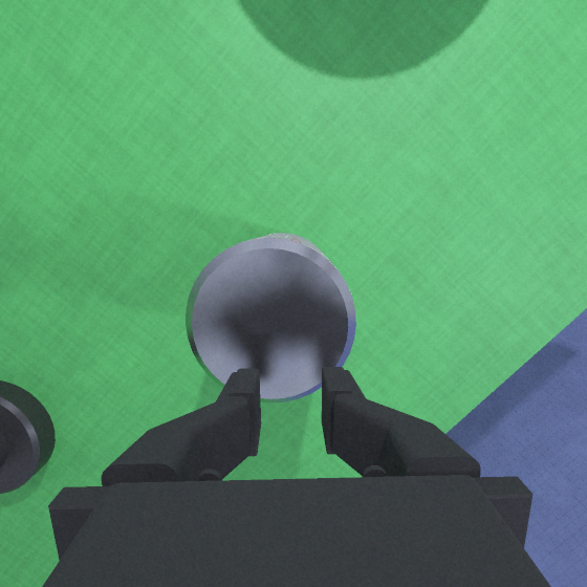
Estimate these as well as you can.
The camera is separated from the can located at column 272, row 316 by 14.2 cm.
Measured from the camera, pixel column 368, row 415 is 9.7 cm away.
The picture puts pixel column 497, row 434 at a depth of 63.2 cm.
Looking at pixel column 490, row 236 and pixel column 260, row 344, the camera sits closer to pixel column 260, row 344.
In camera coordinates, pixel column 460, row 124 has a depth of 22.8 cm.
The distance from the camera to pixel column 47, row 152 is 23.6 cm.
